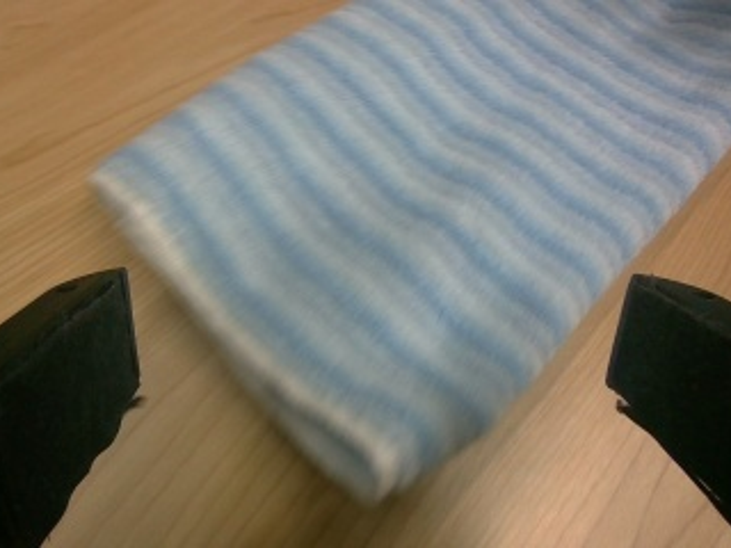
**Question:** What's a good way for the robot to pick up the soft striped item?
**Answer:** Pinch a folded edge gently between the fingers and lift slowly so it doesn't unfold.

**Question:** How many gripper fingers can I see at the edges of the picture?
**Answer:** There are two gripper fingers, one on each side.

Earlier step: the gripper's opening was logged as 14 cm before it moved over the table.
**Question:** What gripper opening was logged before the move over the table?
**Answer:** 14 cm

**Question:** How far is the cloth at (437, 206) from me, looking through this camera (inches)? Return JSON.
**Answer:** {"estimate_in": 6.6}

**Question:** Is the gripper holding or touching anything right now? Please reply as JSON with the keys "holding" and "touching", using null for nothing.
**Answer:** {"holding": null, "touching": null}

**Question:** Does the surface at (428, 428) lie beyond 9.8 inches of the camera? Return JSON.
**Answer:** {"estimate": false}

